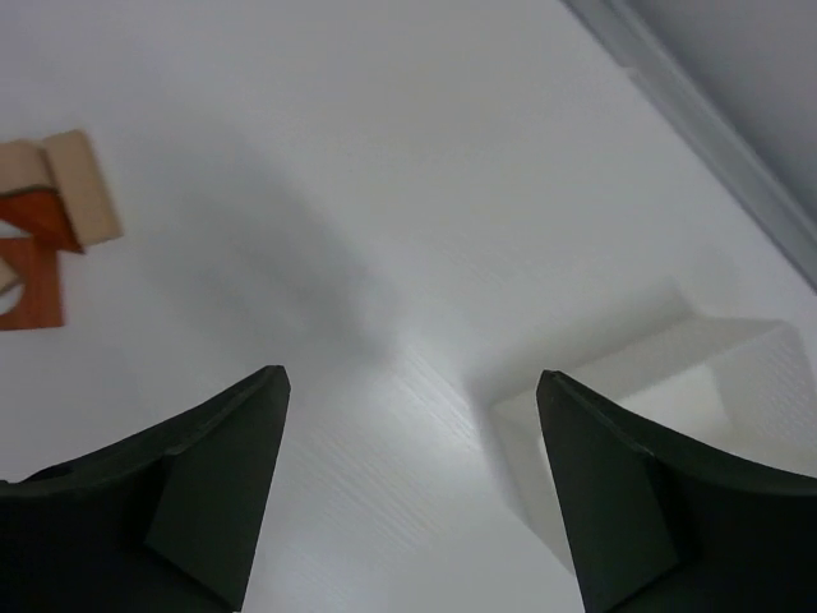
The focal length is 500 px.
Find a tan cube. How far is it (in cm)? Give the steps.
Position in the image: (69, 152)
Endpoints: (62, 135), (101, 241)
Size in pixels = sqrt((101 - 62)^2 + (241 - 135)^2) = 113 px
Real size: about 7.8 cm
Distance = focal length * real size / size in pixels = 500 * 7.8 / 113 = 34.5 cm
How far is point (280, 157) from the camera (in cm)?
37.5
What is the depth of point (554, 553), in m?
0.381
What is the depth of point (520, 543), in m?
0.410
